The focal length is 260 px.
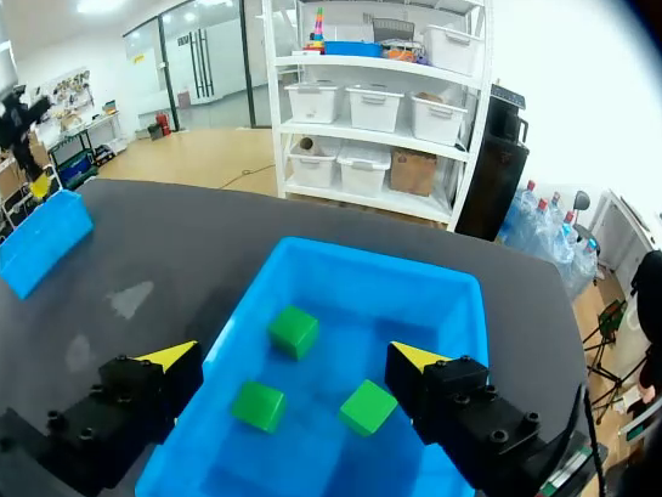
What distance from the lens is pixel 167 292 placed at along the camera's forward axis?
0.814 feet

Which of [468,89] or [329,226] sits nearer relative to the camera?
[329,226]

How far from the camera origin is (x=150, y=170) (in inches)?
85.59

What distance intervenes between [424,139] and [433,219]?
0.475 metres

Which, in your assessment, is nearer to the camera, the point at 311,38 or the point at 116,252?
the point at 116,252

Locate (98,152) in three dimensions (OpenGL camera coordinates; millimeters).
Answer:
(-3287, 1461, -2372)

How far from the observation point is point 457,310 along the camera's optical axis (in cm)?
19.5

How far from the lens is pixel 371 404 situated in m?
0.143

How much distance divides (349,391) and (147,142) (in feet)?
14.210

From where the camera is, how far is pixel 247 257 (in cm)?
29.8

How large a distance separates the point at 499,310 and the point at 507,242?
140.0cm

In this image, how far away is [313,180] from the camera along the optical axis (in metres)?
1.516

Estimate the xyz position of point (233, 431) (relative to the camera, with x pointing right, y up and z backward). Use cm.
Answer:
(-7.0, -14.0, -14.8)

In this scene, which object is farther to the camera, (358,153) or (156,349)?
(358,153)

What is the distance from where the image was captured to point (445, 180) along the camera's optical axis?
1.533 m

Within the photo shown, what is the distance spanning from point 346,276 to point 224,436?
6.44 inches

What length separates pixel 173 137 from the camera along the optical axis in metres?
2.995

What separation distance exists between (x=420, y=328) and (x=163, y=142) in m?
3.941

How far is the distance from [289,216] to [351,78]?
1.549 m

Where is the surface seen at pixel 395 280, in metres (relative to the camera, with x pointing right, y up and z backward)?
(0.052, -0.025, -0.201)

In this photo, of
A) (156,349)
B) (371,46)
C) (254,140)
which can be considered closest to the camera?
(156,349)

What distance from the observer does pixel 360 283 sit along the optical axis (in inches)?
8.38

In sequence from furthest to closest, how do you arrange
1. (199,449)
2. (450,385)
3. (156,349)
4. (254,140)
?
(254,140) → (156,349) → (199,449) → (450,385)
